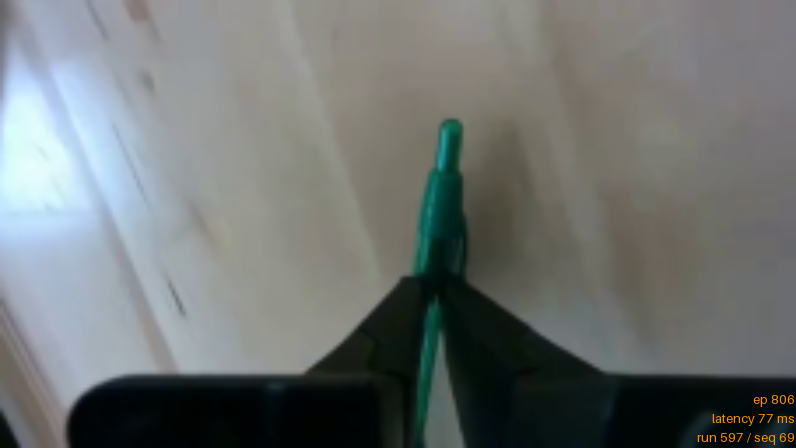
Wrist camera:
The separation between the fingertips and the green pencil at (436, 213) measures 1.0 in.
